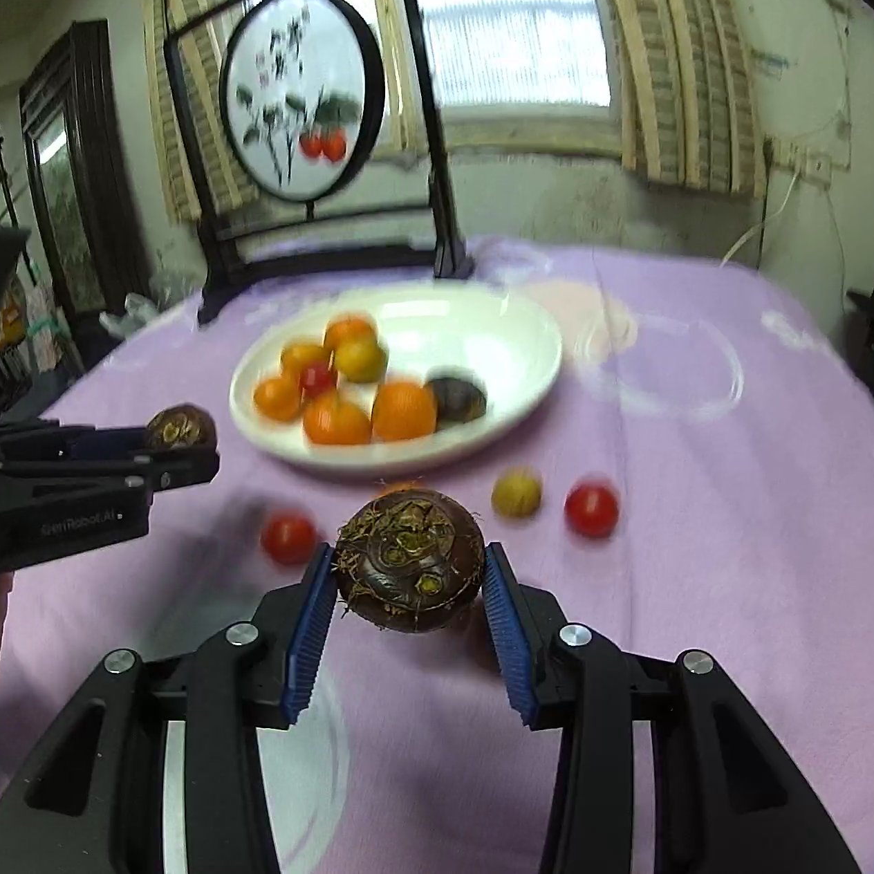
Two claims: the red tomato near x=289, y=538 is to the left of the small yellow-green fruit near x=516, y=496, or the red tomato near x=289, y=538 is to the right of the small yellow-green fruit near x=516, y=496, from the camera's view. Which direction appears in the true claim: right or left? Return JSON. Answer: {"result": "left"}
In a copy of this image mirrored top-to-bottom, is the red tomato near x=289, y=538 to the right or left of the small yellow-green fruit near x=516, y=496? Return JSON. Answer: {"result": "left"}
